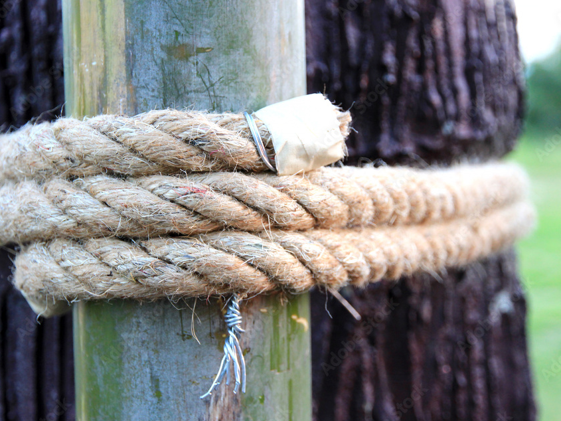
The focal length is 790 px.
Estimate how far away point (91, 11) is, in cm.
32.4
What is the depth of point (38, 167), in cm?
34.2
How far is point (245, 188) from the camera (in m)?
0.325
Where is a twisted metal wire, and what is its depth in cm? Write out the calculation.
Pixel: (232, 350)
Opposite edges: (234, 392), (237, 294)
Span in the image = √((237 − 234)² + (392 − 294)²) = 98 px
Actual span ≈ 4.0 cm
Distance from the camera = focal length × actual span ÷ span in the image = 790 × 4.0 ÷ 98 = 32.2 cm
